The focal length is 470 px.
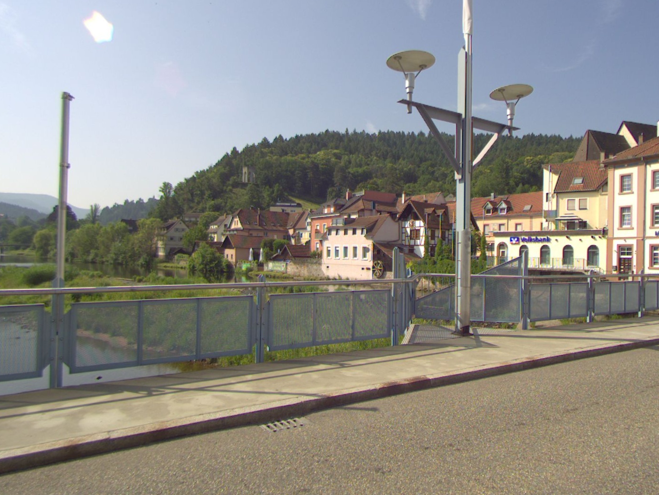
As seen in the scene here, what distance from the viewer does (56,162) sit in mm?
5052

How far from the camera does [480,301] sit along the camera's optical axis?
905 cm

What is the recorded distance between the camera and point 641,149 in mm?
41433

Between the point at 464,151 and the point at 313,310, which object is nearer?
the point at 313,310

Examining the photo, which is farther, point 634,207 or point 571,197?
point 571,197

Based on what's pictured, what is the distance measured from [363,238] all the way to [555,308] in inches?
2483

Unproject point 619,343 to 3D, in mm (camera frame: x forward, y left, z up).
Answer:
(7387, -4724, -1492)

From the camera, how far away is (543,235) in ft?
163

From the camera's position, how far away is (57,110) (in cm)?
501

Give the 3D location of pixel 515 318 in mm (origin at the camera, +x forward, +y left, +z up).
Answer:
(8889, -3623, -1321)

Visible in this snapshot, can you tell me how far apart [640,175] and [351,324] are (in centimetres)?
4533

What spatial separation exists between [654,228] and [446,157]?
41995 millimetres

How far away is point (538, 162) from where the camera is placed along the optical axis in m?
66.7

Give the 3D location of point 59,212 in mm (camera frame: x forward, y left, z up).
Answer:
(5105, 2886, 355)

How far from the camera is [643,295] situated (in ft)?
37.6

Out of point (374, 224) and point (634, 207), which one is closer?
point (634, 207)

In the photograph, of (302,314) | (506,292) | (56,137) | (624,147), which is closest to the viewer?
(56,137)

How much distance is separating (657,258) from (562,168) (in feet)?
85.1

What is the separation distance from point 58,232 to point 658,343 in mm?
8940

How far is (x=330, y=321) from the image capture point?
22.2 ft

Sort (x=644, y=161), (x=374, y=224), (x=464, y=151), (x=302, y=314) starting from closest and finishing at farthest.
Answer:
(x=302, y=314)
(x=464, y=151)
(x=644, y=161)
(x=374, y=224)

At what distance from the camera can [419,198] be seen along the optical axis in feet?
245

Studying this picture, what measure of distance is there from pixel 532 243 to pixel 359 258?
28698 mm
